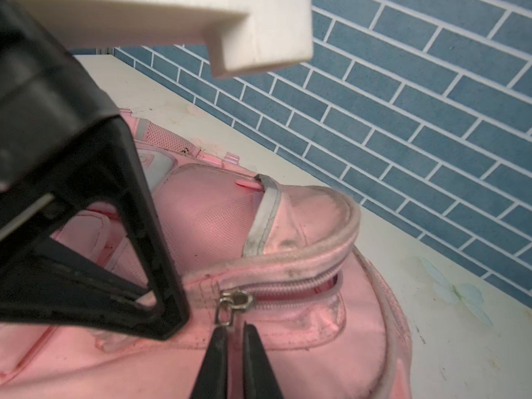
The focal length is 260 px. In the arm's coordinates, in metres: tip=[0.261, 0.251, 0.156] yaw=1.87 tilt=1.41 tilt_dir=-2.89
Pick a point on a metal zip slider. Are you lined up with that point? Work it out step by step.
Metal zip slider: at (236, 300)
Spot straight below the gripper: (228, 339)
Error right in the picture: about 0.002 m
Error up in the picture: about 0.012 m
Picture right, in the arm's axes = (cos(yaw), sin(yaw)) = (cos(1.87), sin(1.87)) = (-0.295, 0.956)
Picture up, in the arm's axes = (-sin(yaw), cos(yaw)) = (-0.956, -0.295)
Move = error right * picture right + error up * picture up = 0.002 * (-0.295, 0.956) + 0.012 * (-0.956, -0.295) = (-0.012, -0.002) m
New position = tip + move = (0.261, 0.251) + (-0.012, -0.002) = (0.249, 0.249) m
Length of the move = sqrt((-0.012)^2 + (-0.002)^2) = 0.012 m
Lined up (within 0.02 m)? 0.012 < 0.02, so yes
